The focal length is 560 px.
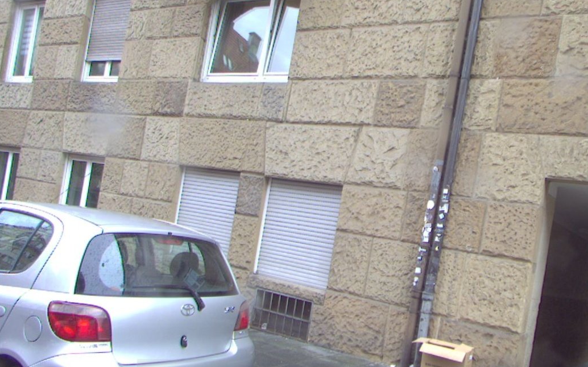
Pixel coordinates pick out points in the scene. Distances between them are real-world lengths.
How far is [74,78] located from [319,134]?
20.6 feet

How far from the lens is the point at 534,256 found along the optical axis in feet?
19.2

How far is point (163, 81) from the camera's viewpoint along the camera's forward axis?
10265 millimetres

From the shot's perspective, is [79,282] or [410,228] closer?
[79,282]

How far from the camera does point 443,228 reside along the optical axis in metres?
6.43

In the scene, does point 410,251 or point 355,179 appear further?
point 355,179

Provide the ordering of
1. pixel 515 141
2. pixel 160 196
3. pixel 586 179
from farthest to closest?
pixel 160 196
pixel 515 141
pixel 586 179

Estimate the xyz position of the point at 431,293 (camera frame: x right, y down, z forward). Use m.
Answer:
(1.63, 1.25, 6.38)

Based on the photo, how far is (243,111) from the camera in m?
8.92

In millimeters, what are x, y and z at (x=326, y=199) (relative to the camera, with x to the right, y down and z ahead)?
(457, 222, 7846)

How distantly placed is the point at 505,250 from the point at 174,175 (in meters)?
5.72

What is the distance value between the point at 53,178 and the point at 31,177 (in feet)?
2.70

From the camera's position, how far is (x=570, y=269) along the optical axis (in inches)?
397

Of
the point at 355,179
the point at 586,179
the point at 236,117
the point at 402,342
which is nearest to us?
the point at 586,179

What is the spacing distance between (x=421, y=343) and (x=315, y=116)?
3464mm

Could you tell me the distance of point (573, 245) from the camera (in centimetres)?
1003

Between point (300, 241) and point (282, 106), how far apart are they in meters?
1.93

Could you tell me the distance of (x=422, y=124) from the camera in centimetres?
699

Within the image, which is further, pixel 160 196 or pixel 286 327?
pixel 160 196

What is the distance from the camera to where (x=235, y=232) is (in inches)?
340

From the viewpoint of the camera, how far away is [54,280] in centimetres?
340

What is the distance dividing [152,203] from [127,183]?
76cm

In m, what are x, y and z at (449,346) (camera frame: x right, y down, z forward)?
(1.77, 1.78, 6.08)
